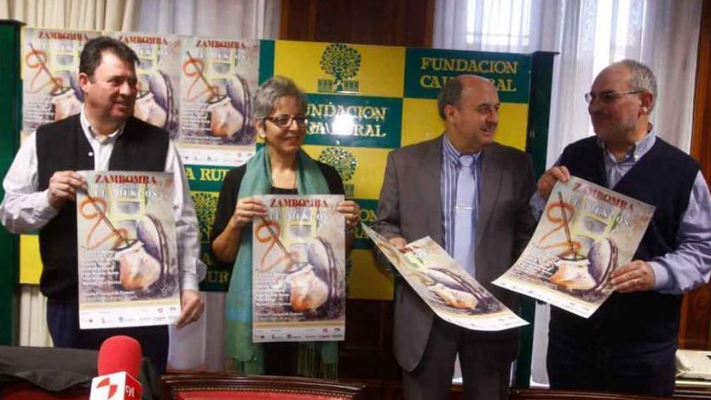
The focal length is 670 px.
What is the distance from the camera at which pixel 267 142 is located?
7.32ft

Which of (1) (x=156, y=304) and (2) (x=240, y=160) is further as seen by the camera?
(2) (x=240, y=160)

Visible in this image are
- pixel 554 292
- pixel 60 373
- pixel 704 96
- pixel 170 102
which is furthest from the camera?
pixel 704 96

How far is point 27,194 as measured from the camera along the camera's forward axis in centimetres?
204

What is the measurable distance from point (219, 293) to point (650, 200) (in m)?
2.13

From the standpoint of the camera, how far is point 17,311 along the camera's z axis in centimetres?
281

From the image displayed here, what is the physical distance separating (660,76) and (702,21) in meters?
0.35

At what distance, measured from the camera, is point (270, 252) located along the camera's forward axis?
222 cm

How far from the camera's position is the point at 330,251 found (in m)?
2.26

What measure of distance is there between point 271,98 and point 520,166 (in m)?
0.83

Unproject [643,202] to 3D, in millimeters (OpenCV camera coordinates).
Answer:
(828, 7, 1919)

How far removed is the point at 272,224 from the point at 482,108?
772 mm

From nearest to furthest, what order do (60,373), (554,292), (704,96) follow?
1. (60,373)
2. (554,292)
3. (704,96)

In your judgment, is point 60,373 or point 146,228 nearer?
point 60,373

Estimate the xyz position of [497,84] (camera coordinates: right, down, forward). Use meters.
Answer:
(0.56, -0.46, 2.66)

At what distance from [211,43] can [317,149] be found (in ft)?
1.91

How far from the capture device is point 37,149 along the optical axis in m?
2.06

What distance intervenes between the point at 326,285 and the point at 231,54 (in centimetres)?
100

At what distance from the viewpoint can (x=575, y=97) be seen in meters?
3.45

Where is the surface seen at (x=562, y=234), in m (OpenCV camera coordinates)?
(0.62, 0.10, 2.01)

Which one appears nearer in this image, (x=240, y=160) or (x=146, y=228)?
(x=146, y=228)

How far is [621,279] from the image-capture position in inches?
75.2

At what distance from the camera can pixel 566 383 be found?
2125 mm
